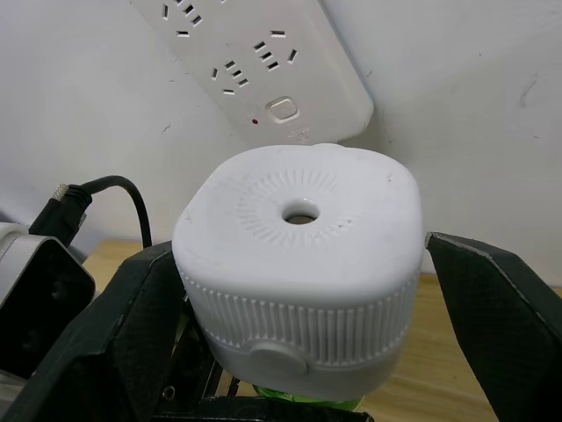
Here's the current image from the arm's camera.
### Is the surface at column 455, row 140 further back in the scene than the surface at column 232, row 227? Return JSON.
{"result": true}

### Please compute the straight-line distance between the surface at column 174, row 241 and the surface at column 207, row 278. Give it in cm. Return JSON.
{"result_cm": 1.3}

### The surface at column 161, row 107 or the surface at column 174, row 241, which one's closer? Return JSON.
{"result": "surface at column 174, row 241"}

### Taking depth into account, what's the distance between the surface at column 455, row 140 and the surface at column 232, row 227? Give it in cm. Return JSON.
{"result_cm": 19.2}

